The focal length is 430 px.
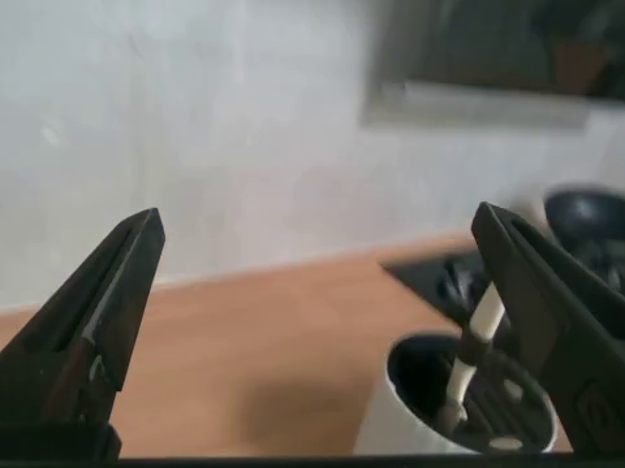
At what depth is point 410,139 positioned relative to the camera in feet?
3.23

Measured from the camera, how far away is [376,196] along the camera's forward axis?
3.332ft

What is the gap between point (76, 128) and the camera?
590 mm

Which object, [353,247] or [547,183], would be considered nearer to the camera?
[353,247]

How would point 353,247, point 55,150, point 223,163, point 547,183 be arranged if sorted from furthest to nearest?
1. point 547,183
2. point 353,247
3. point 223,163
4. point 55,150

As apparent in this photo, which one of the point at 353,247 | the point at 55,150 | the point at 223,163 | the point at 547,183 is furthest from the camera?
the point at 547,183

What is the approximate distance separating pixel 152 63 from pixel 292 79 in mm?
241

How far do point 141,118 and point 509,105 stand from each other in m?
0.86

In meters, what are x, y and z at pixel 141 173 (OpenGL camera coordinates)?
(-0.276, 0.098, -0.673)

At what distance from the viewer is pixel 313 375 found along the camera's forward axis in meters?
0.63

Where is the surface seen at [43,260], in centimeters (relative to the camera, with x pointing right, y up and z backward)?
(-42.8, -4.2, -65.0)

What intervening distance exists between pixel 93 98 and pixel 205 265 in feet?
1.17

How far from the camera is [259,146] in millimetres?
772

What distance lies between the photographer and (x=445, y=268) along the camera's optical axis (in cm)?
100.5

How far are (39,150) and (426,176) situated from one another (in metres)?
0.83

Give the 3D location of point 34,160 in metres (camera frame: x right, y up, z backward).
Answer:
(-0.394, 0.104, -0.579)

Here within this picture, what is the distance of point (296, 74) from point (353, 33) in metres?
0.13

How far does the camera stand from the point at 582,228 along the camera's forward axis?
1.13m

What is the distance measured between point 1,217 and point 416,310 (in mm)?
734

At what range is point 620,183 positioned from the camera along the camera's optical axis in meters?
1.39

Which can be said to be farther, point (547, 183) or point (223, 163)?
point (547, 183)

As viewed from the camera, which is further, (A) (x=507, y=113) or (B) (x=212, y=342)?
(A) (x=507, y=113)

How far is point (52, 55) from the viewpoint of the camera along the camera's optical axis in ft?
1.76
